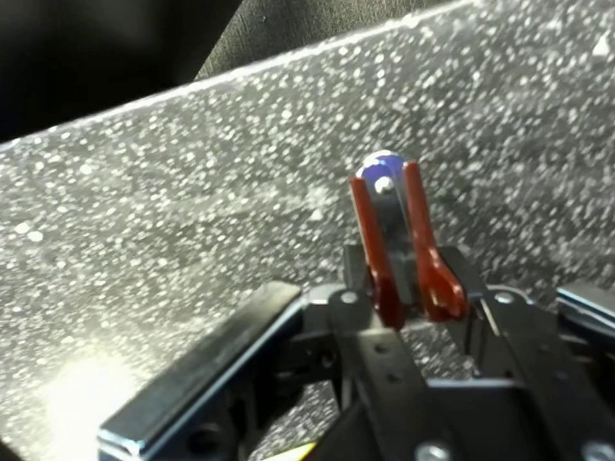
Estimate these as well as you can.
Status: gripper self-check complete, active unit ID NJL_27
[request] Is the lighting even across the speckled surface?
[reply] No, there's a bright glare at lower left.
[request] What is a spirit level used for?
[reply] A spirit level is used to check whether a surface is perfectly horizontal or vertical.
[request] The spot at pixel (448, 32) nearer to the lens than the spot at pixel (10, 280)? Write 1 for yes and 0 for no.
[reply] 1
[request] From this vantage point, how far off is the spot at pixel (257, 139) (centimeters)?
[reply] 19.8
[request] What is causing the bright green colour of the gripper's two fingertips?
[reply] They aren't green; they're reddish-brown.
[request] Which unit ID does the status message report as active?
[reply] The active unit ID is NJL_27.
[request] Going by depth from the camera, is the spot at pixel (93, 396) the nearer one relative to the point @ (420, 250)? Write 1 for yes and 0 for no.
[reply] 0
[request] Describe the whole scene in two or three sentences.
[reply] A black mechanical gripper with two reddish-brown fingertips reaches in from the bottom of the view over a grey, white-speckled surface. Between the fingertips is a shiny metallic piece with a blue-purple tip. Beyond the surface's edge, the upper left is very dark.
